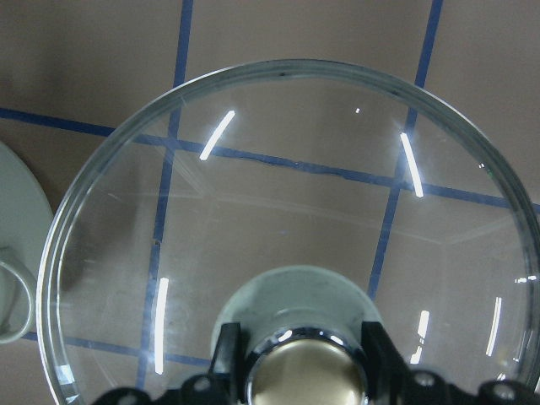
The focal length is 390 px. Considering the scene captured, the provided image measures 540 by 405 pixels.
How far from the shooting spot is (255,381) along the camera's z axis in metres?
0.128

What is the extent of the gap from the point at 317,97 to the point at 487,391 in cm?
31.2

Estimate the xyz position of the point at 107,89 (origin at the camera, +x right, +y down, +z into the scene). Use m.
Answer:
(-0.167, -0.110, 0.388)

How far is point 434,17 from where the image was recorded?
0.375 m

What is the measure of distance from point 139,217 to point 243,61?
0.183 m

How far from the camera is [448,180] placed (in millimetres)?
396

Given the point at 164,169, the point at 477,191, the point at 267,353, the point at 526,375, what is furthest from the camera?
the point at 477,191

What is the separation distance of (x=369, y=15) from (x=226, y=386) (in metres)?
0.365

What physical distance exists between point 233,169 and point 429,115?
24.4 cm

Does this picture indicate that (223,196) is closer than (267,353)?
No

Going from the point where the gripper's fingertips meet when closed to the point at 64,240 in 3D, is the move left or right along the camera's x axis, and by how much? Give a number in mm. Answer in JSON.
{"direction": "left", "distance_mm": 110}

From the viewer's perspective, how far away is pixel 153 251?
1.296 ft

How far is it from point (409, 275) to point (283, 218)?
15.0 cm

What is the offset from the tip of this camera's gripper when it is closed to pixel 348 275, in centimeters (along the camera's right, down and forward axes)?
(6.9, 2.2, 26.6)

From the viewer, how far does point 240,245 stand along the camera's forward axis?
0.411 m

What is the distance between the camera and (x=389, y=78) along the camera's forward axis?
18.8 cm

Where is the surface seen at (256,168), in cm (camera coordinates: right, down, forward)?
(-2.0, -3.3, 40.7)

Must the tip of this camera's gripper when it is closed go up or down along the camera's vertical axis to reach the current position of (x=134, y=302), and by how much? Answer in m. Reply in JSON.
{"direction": "down", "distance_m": 0.040}

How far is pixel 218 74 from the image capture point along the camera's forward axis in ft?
0.613

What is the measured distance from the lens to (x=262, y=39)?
0.380 metres

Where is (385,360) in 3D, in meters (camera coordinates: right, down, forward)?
(0.035, 0.051, 0.125)

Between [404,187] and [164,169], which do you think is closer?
[164,169]

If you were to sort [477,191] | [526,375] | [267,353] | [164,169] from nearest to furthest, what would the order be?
[267,353] < [526,375] < [164,169] < [477,191]

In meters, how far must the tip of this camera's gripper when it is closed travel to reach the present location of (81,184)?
0.124

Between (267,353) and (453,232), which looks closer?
(267,353)

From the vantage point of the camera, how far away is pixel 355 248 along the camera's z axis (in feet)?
1.382

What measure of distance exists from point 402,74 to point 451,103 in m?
0.058
